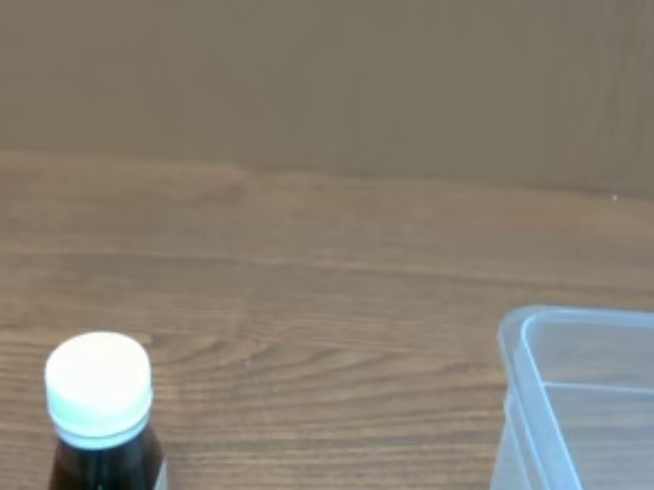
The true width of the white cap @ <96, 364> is 0.028 m.
